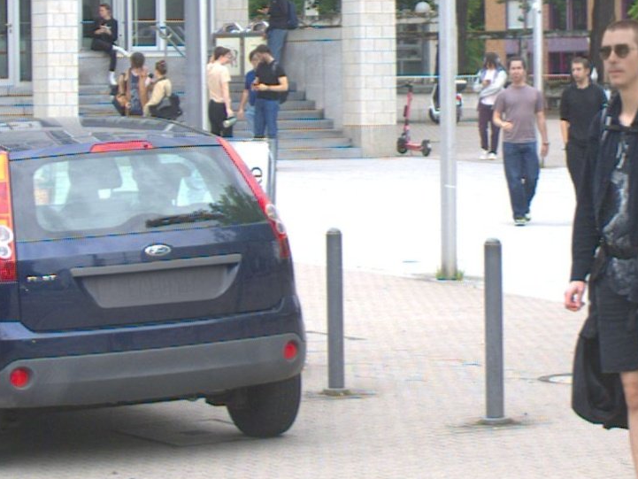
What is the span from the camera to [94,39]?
152ft

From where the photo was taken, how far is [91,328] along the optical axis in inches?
504

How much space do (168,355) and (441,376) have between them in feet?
13.7

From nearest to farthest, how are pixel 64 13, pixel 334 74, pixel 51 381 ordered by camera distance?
pixel 51 381 < pixel 64 13 < pixel 334 74

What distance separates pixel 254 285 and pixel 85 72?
33568mm

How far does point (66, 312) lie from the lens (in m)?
12.7

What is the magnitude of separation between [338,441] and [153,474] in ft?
3.90

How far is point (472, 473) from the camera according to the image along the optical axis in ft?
41.1

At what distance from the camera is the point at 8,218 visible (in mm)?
12880

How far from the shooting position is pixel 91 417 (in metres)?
13.6

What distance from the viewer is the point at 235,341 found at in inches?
510

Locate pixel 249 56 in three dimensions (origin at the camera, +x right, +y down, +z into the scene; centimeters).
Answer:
(-100, -260, 4339)

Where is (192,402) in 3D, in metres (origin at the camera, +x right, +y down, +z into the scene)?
(-0.54, 0.69, 12.96)

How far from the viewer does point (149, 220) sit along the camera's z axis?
1293 centimetres

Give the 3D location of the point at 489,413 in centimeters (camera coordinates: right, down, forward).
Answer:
(81, 82, 1460)

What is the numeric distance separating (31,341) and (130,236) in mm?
613

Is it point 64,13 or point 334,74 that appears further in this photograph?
point 334,74

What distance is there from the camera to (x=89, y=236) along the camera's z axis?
42.4 ft

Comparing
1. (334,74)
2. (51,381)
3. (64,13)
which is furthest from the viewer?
(334,74)

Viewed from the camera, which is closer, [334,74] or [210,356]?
[210,356]

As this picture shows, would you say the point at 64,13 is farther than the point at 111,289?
Yes

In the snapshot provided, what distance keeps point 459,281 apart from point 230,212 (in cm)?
1239

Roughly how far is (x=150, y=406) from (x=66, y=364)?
16.1 inches
